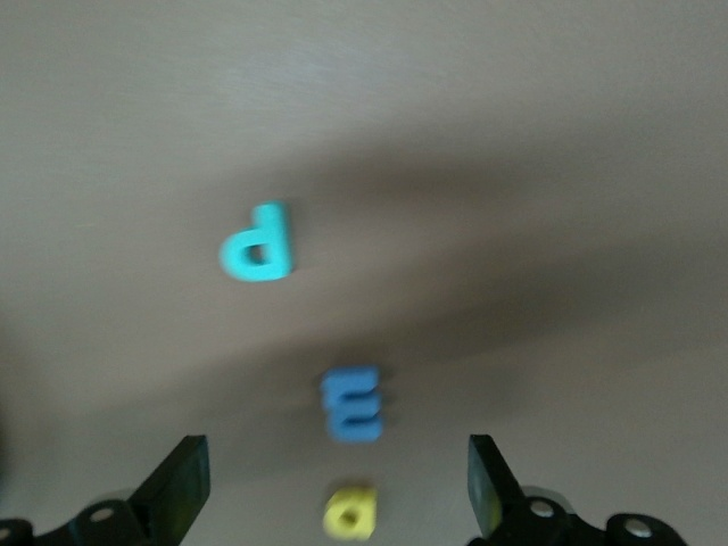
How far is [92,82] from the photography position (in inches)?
6.46

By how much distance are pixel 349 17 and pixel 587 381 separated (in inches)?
7.23

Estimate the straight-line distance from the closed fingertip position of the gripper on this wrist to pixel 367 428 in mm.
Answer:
45

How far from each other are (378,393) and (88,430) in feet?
0.474

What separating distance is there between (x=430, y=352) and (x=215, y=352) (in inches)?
3.84

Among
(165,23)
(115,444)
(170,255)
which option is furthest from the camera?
(115,444)

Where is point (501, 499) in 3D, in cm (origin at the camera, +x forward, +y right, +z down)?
(11.4, 3.5, 5.8)

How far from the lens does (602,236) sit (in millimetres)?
180

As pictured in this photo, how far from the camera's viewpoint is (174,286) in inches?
7.48

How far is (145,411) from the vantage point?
211mm

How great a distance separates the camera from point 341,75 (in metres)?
0.162

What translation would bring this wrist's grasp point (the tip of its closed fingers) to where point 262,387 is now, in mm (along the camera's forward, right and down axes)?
(42, -39, -11)

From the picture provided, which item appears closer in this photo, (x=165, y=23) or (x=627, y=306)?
(x=165, y=23)

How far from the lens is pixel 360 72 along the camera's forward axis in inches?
6.37

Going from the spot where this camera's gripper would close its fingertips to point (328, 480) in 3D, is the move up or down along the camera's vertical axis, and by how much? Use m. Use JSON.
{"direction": "down", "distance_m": 0.041}

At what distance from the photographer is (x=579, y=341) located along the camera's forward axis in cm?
19.6

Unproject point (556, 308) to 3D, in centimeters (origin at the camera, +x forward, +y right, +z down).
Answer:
(19.1, 8.2, 1.3)

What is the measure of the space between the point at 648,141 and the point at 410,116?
9.3cm

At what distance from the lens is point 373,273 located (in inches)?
7.37

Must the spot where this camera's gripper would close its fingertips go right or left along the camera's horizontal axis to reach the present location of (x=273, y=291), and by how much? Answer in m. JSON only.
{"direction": "left", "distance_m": 0.030}

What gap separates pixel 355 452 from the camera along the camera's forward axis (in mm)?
217

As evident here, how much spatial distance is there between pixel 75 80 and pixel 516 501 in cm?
20.4

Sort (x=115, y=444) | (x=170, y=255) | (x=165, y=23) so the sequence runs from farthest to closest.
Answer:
(x=115, y=444) → (x=170, y=255) → (x=165, y=23)

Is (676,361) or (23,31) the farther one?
(676,361)

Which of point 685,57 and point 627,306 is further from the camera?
point 627,306

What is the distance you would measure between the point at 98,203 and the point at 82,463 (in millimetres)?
137

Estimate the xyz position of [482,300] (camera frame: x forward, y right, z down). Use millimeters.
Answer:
(191, 50, 10)
